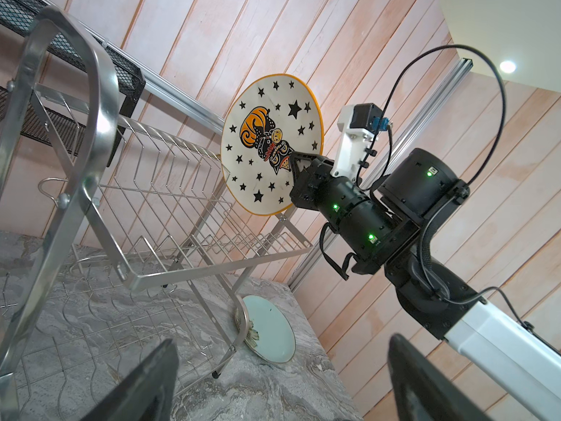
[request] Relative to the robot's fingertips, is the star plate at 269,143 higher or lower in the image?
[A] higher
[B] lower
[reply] [A] higher
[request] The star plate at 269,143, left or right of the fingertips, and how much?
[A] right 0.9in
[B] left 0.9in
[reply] [B] left 0.9in
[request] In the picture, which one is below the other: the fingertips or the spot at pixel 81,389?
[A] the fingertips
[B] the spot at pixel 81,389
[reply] [B] the spot at pixel 81,389
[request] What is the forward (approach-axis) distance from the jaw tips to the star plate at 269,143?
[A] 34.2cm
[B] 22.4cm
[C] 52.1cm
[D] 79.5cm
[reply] [A] 34.2cm
